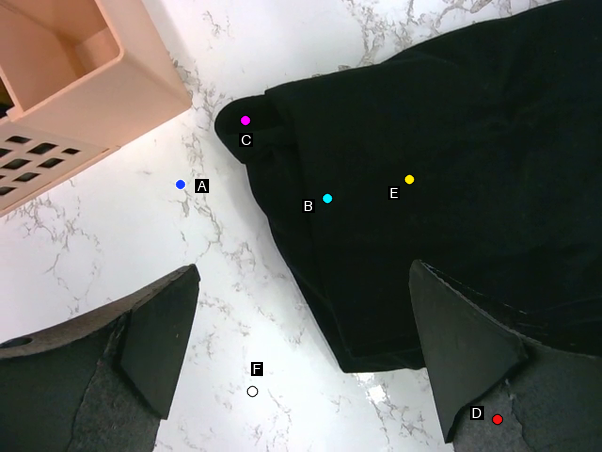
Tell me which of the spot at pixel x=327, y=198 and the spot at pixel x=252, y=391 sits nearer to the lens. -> spot at pixel x=327, y=198
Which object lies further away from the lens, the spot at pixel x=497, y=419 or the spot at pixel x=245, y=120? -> spot at pixel x=245, y=120
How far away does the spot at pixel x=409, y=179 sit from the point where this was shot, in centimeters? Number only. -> 22.1
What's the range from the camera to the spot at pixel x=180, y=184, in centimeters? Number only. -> 27.1
